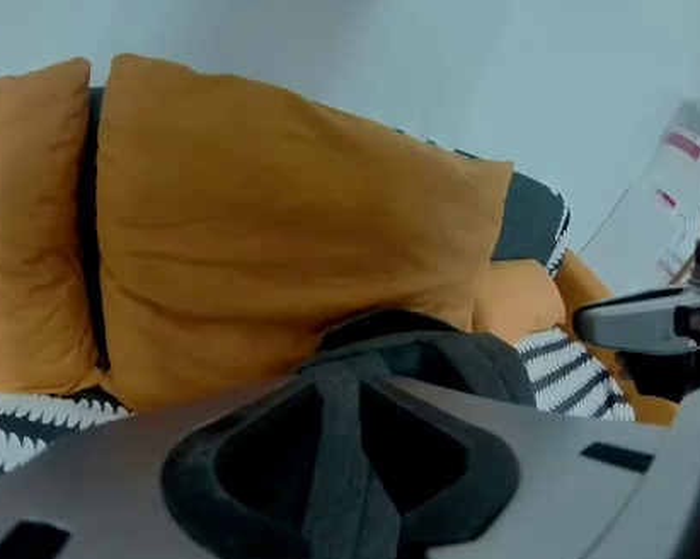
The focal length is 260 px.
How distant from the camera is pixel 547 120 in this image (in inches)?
16.82

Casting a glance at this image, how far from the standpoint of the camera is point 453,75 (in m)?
0.32

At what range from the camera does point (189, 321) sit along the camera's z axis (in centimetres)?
21.8

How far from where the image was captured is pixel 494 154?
461 mm

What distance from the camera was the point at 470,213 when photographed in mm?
276

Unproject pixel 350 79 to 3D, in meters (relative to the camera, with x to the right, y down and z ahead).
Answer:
(0.004, -0.277, 0.295)

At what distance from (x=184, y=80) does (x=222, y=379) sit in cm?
28.9

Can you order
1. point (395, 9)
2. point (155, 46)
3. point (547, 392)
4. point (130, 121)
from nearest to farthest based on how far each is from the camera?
point (130, 121), point (155, 46), point (395, 9), point (547, 392)

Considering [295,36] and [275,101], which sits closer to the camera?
[275,101]

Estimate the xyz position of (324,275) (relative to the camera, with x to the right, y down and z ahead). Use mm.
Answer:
(-23, -4, 231)

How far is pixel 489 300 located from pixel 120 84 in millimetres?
593

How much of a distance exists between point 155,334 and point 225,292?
3.63 inches

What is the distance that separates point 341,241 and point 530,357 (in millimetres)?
545

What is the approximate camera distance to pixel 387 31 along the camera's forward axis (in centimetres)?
25.6

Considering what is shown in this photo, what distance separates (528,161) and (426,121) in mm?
319

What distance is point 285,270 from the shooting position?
0.22 meters

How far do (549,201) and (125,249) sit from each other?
82.4 centimetres

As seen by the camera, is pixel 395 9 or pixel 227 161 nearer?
pixel 227 161

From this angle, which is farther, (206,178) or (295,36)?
(295,36)

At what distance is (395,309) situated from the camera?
0.26 meters

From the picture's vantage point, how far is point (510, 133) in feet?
1.42

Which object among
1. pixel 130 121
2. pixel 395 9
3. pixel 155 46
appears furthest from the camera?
pixel 395 9

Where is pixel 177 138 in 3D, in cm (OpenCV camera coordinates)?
(-14.4, -11.5, 16.9)
